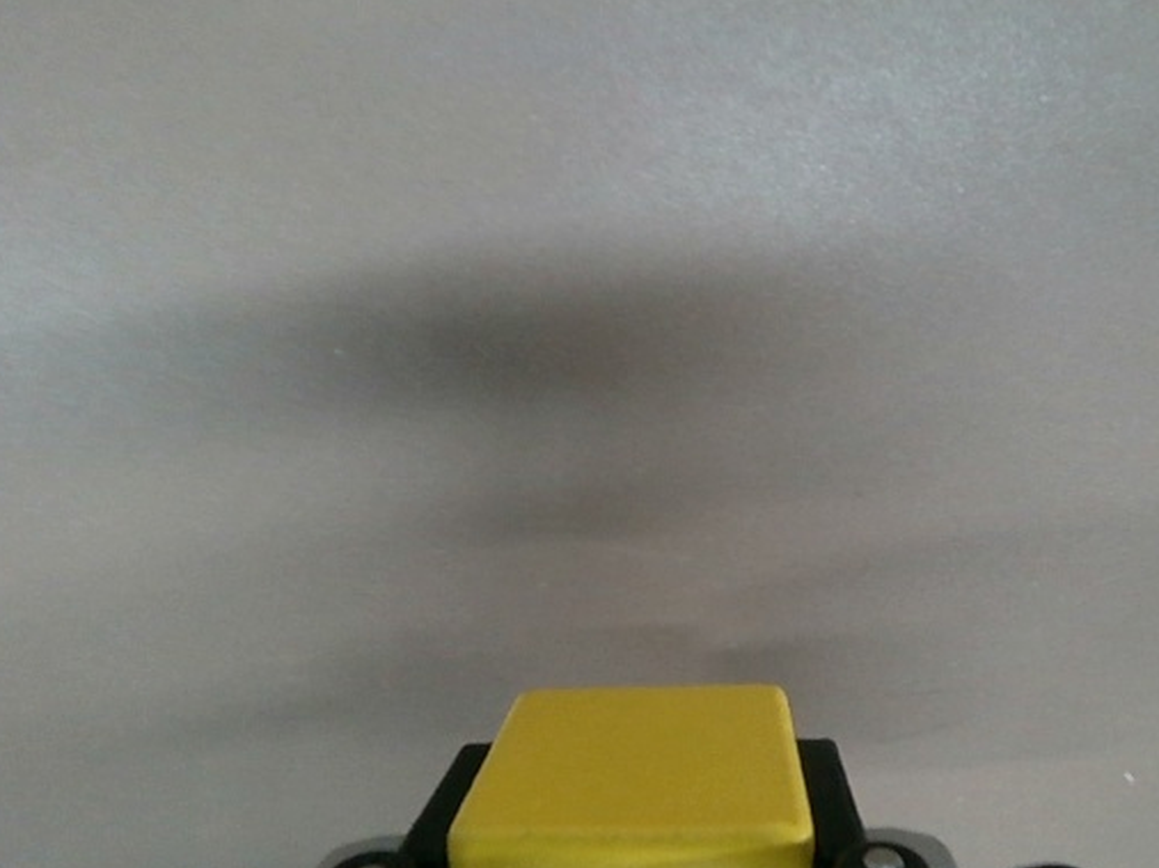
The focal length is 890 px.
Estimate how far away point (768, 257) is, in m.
0.185
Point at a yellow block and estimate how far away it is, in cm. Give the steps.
Pixel: (633, 825)
Opposite edges: (447, 846), (814, 846)
Size in pixels = 814 - 447 = 367 px
Physical size ≈ 4.9 cm
Distance = focal length · physical size / size in pixels = 890 · 4.9 / 367 = 11.9 cm
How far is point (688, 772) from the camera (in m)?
0.129
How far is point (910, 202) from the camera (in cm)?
18.2
